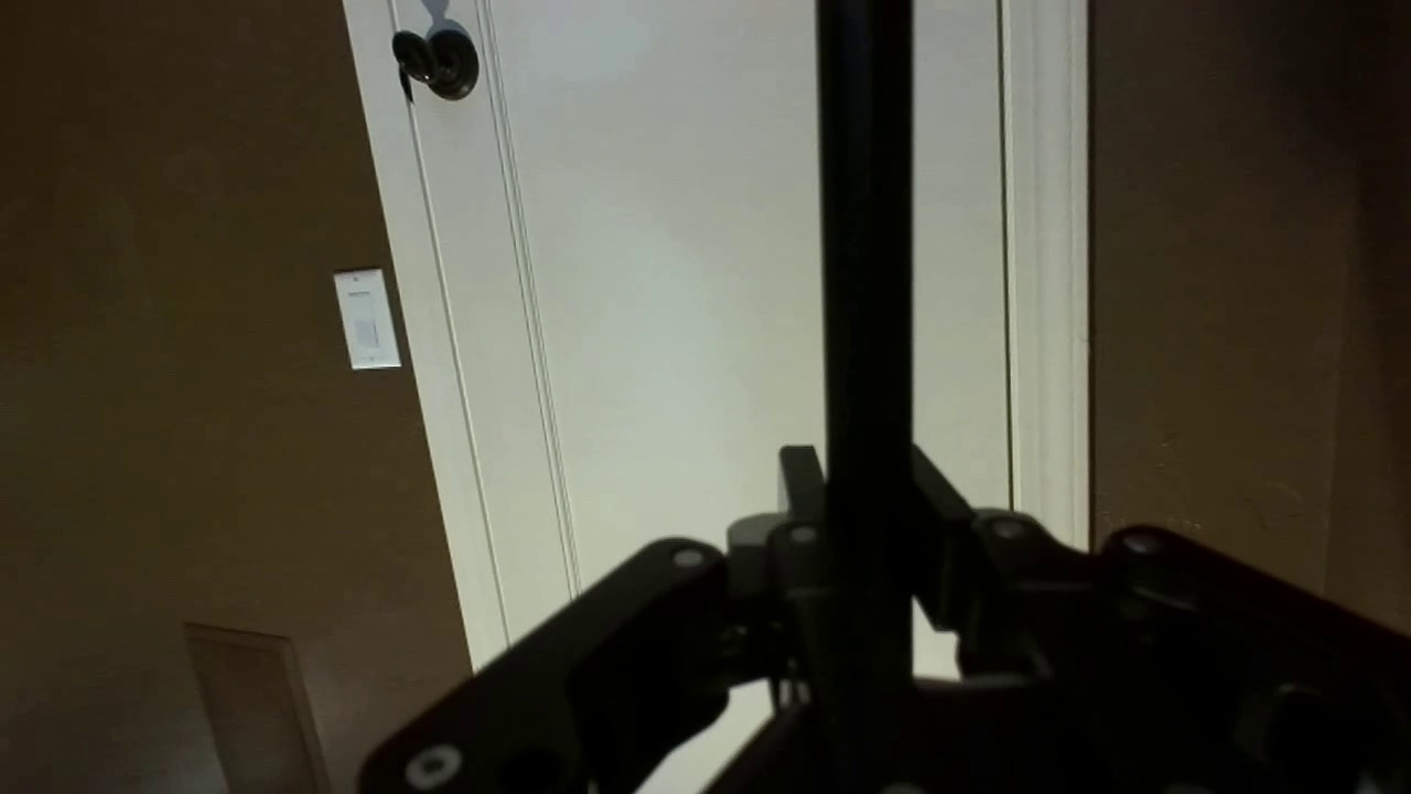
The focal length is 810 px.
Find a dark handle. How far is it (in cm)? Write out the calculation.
Position in the image: (438, 58)
Edge pixels: (399, 67), (478, 63)
Apparent size = sqrt((478 - 399)^2 + (67 - 63)^2) = 79 px
Real size ≈ 7.9 cm
Depth = focal length * real size / apparent size = 810 * 7.9 / 79 = 81.0 cm
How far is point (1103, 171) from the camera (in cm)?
64.5
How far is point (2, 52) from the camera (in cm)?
106.5
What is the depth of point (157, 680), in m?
1.303
